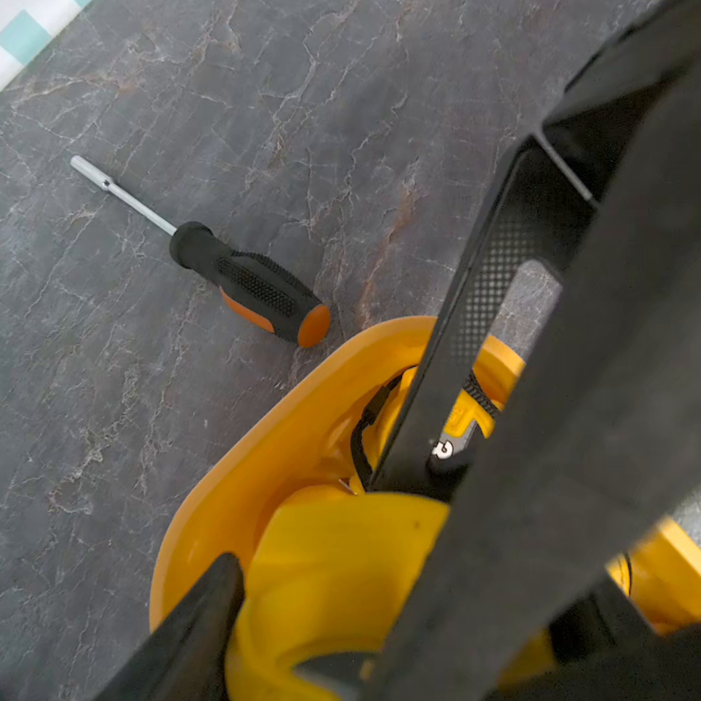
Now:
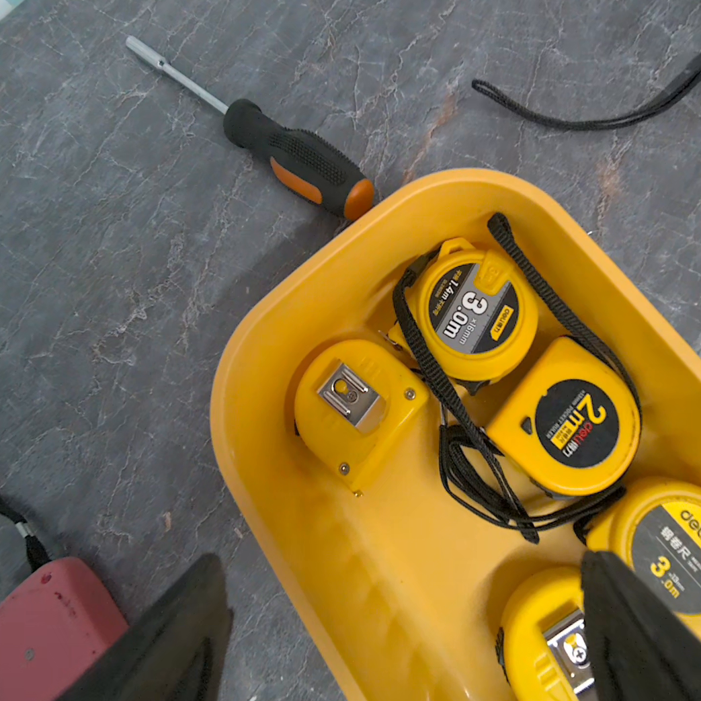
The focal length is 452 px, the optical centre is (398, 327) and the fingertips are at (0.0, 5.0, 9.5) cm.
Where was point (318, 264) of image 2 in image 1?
[281, 415]
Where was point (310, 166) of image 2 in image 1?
[259, 298]
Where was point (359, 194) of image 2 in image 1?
[314, 320]
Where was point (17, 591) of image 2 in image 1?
out of view
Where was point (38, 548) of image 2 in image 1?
out of view
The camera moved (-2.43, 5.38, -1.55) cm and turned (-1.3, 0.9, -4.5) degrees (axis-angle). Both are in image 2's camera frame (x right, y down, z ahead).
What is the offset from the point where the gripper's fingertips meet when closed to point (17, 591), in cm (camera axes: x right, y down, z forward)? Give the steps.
Match in image 1: out of view, so can't triangulate
Depth ≈ 21.4 cm
Right of the camera ≈ -18.1 cm
Down from the camera ≈ 11.8 cm
From the fingertips = (right, down, depth) − fingertips = (-18.1, 11.8, 21.4) − (0.0, 5.0, 9.5) = (-18.1, 6.8, 11.9) cm
Would closing now pinch that exact spot? no
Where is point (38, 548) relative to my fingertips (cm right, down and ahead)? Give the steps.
Match in image 1: out of view, so can't triangulate
Depth ≈ 22.8 cm
Right of the camera ≈ -18.2 cm
Down from the camera ≈ 10.5 cm
From the fingertips = (right, down, depth) − fingertips = (-18.2, 10.5, 22.8) − (0.0, 5.0, 9.5) = (-18.2, 5.5, 13.3) cm
Would closing now pinch that exact spot? no
